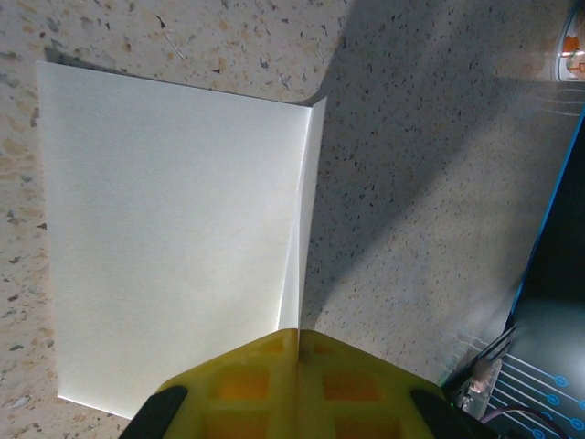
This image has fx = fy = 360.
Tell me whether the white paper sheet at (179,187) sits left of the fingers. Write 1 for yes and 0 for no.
1

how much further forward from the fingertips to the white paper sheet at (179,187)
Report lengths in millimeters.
about 44 mm

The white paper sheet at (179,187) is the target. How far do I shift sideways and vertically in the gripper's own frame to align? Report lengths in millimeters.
left: 40 mm, up: 27 mm

